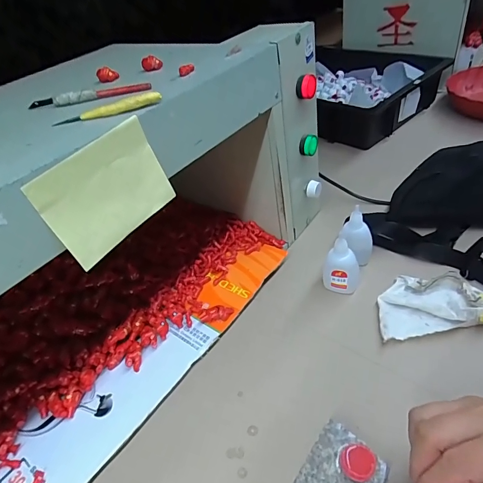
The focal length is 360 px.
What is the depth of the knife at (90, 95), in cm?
33.3
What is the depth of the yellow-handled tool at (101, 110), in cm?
28.9
